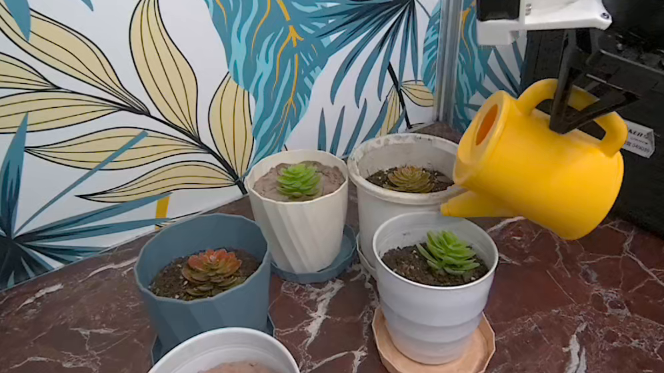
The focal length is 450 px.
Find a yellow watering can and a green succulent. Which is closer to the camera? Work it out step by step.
Yellow watering can: at (542, 182), depth ≈ 39.5 cm
Green succulent: at (451, 253), depth ≈ 48.2 cm
Depths: 39.5 < 48.2
Closer: yellow watering can
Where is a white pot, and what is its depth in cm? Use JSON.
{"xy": [435, 315], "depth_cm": 43.8}
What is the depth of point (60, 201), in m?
0.645
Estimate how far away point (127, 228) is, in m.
0.718
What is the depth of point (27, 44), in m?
0.564
